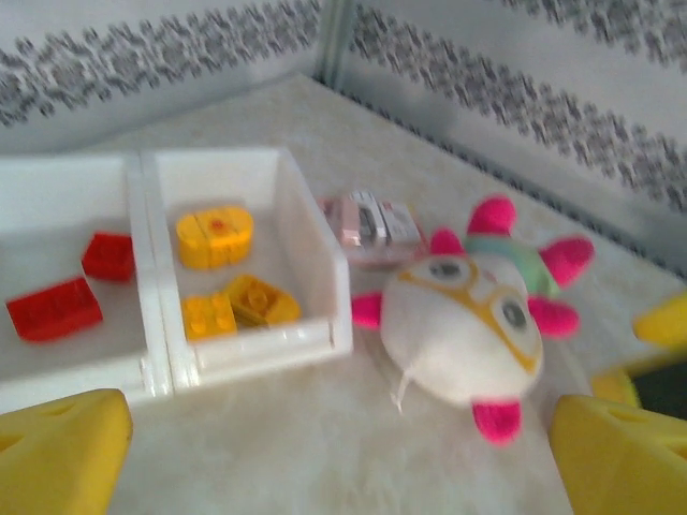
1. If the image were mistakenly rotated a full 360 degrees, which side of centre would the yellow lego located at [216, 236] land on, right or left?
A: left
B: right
A: left
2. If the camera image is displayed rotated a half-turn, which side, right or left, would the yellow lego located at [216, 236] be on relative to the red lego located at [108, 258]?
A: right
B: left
B: left
